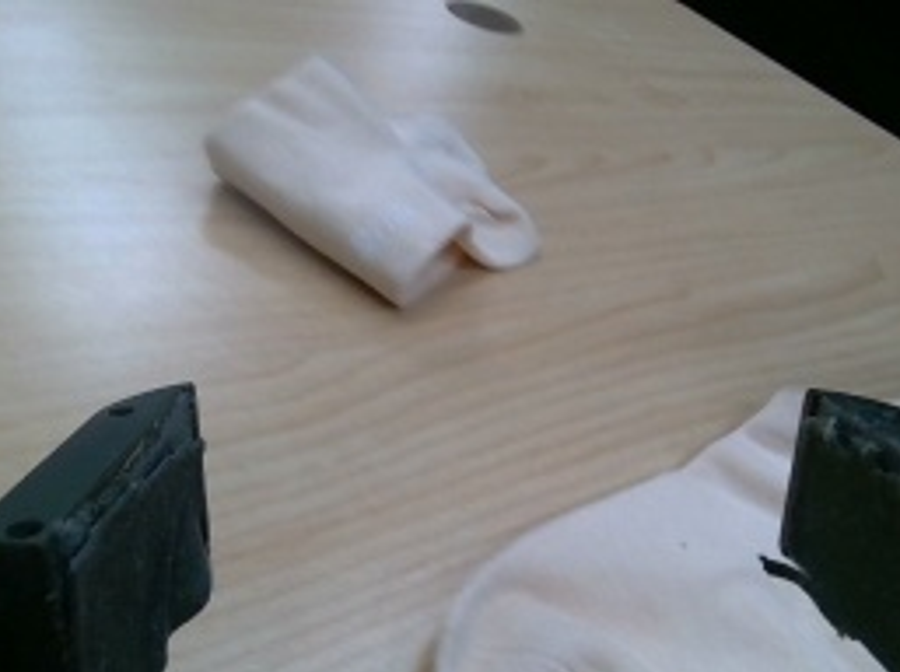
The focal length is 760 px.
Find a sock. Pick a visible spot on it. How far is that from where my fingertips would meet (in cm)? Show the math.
Where the fingertips would meet: pixel (489, 463), depth ≈ 11.2 cm
Sock: pixel (376, 183), depth ≈ 22.6 cm
Forward = object depth - fingertip depth = 22.6 - 11.2 = 11.4 cm
Right of the fingertips ≈ -2.3 cm
Down from the fingertips ≈ -7.7 cm
Distance = √(forward² + right² + down²) = √(11.4² + (-2.3)² + (-7.7)²) = 13.9 cm
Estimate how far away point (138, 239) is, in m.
0.216
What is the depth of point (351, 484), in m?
0.173
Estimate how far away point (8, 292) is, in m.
0.188
